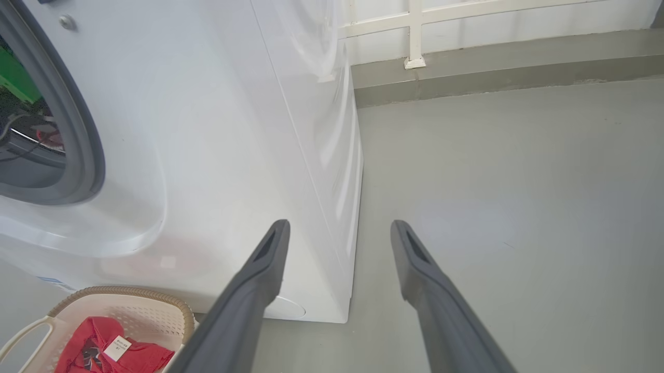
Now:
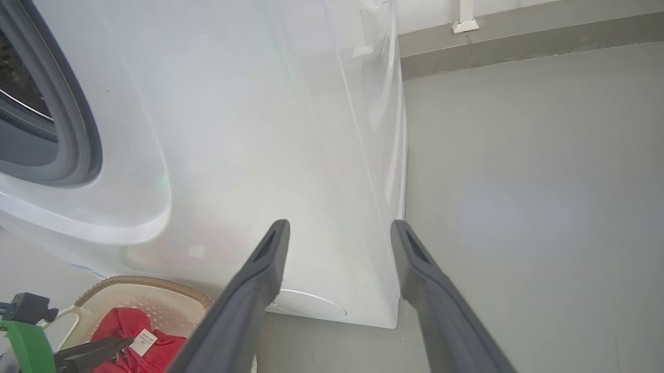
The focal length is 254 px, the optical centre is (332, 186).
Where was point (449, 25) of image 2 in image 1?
[402, 59]
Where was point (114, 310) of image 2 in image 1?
[88, 319]
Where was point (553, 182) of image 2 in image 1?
[476, 199]
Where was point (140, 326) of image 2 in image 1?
[114, 333]
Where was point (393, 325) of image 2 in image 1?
[344, 320]
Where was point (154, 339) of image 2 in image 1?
[128, 344]
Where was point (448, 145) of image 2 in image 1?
[397, 167]
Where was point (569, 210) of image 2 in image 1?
[486, 222]
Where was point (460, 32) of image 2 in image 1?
[410, 68]
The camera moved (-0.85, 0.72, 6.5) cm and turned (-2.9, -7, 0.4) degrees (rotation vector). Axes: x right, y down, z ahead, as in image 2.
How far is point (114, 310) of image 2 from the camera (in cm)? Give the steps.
Same point in image 1: (88, 319)
Lens distortion: too large to triangulate
Depth by eye ≈ 34.2 cm
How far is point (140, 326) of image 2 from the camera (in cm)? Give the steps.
Same point in image 1: (114, 333)
Lens distortion: too large to triangulate
Depth by eye ≈ 34.4 cm
